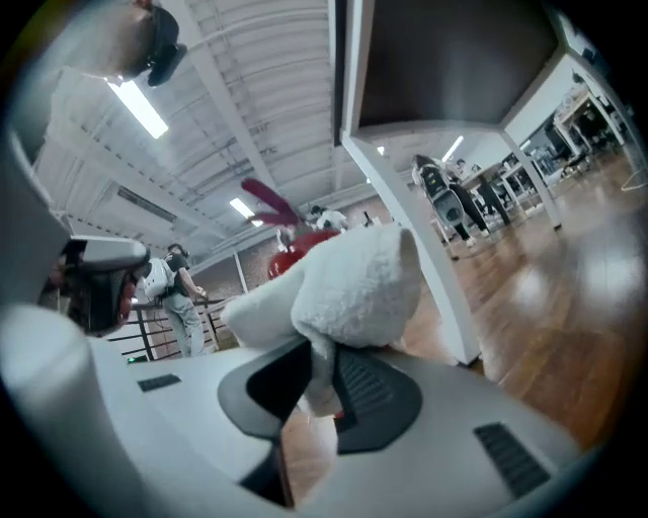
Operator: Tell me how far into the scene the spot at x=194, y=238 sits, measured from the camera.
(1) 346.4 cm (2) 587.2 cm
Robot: 1
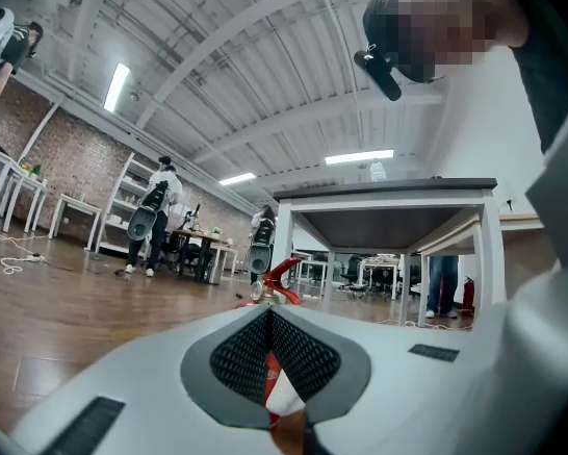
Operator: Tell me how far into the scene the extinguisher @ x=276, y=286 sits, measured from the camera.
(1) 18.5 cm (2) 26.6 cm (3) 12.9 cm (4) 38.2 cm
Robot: 2
